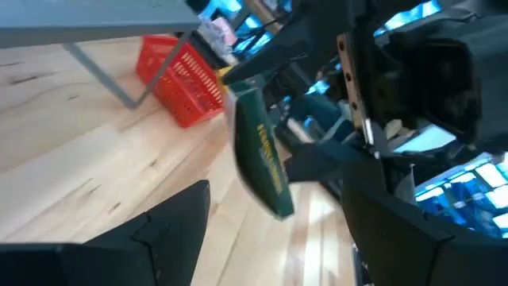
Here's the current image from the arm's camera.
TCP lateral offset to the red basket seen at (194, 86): 122 millimeters to the left
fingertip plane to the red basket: 379 millimeters
